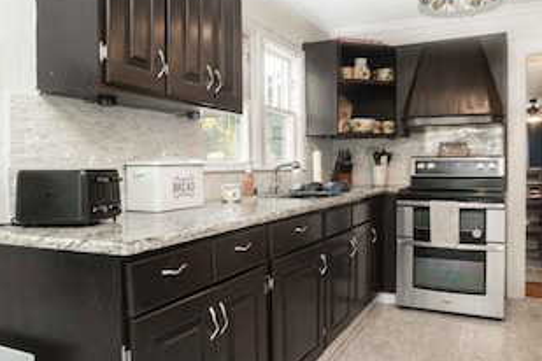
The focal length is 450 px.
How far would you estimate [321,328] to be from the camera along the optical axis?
8.27ft

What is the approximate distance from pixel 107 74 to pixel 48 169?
431 mm

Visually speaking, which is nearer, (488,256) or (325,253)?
(325,253)

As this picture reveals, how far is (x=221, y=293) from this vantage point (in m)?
1.62

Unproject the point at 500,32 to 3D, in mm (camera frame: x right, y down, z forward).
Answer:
(2062, -1322, 3917)

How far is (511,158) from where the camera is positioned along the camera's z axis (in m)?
3.86

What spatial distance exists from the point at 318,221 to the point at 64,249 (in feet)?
4.70

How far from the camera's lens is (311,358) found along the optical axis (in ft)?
7.89

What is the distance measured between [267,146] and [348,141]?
4.11 ft

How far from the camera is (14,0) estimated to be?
168 centimetres

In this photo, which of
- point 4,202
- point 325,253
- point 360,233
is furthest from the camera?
point 360,233

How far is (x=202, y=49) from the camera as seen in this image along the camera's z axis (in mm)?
2096

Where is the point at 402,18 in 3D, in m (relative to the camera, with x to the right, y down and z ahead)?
(1.26, -1.54, 4.21)

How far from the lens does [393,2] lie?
3793 mm

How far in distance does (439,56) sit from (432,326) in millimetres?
2270

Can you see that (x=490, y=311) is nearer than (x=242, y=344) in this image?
No

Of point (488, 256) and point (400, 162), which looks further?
point (400, 162)

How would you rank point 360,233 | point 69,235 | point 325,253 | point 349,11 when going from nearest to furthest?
point 69,235, point 325,253, point 360,233, point 349,11

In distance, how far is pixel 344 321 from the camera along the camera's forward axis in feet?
9.47

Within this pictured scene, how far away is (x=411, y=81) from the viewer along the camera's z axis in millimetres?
3987

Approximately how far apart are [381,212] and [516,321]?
4.22 feet

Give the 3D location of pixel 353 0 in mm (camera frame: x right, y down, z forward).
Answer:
(711, -1520, 3771)

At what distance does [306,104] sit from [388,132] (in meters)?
0.79
